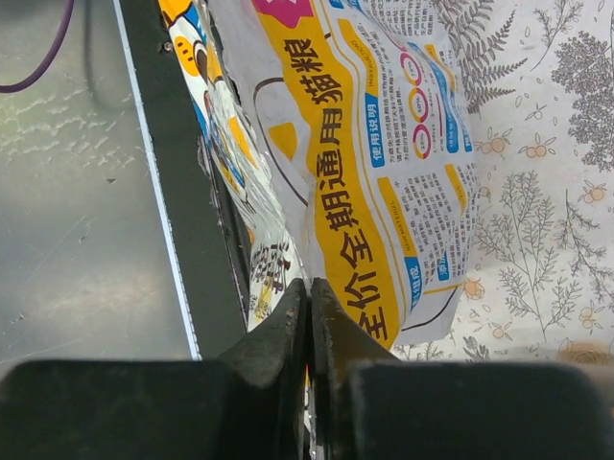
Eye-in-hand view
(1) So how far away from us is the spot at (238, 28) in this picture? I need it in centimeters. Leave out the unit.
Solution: 15.4
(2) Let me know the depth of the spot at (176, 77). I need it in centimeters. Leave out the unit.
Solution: 43.0
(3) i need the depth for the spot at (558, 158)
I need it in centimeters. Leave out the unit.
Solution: 36.1
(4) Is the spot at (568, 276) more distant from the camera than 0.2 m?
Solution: Yes.
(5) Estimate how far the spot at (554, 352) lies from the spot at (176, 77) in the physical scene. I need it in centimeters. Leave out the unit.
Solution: 45.5
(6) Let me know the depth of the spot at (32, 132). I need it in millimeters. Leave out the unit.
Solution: 472
